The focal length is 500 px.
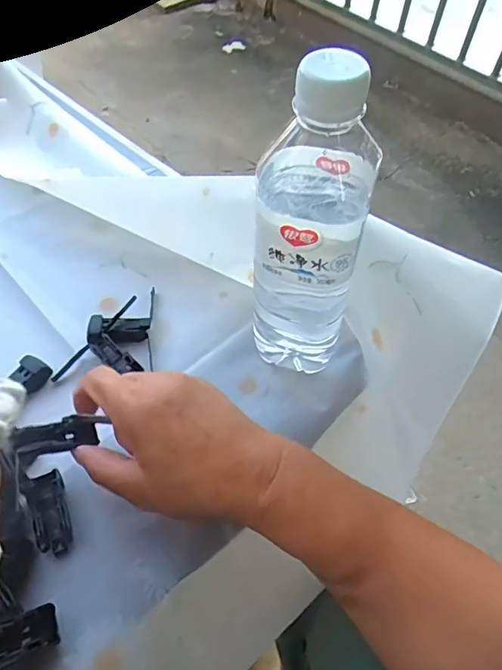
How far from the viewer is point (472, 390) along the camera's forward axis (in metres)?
0.96

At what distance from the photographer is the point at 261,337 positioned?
1.193 feet

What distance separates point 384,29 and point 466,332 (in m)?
1.74

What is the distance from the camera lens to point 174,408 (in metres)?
0.27

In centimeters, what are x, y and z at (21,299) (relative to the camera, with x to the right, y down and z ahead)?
(-18.6, -2.9, 40.9)

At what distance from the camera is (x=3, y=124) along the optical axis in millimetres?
534

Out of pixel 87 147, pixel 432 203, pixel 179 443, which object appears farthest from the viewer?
pixel 432 203

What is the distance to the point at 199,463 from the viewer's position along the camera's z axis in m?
0.26

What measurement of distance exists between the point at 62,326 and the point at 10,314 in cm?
4.6

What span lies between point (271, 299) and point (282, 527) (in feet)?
0.48

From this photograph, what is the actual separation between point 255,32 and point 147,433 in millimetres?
2057

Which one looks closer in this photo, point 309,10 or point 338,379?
point 338,379

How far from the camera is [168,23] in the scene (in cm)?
193.1

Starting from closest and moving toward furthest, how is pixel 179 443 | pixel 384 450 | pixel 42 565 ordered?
pixel 179 443, pixel 42 565, pixel 384 450

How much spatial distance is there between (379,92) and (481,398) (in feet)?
3.82

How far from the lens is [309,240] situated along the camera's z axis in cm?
26.3

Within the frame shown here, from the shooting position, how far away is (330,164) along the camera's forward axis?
0.980ft

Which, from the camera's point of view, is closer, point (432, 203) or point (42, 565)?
point (42, 565)

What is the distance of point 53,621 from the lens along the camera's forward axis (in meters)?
0.27

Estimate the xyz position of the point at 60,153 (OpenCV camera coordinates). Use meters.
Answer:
(-0.193, -0.184, 0.509)

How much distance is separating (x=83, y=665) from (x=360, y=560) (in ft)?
0.52

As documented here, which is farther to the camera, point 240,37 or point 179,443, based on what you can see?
point 240,37

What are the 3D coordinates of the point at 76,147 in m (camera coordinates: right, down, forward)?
(-0.177, -0.191, 0.513)
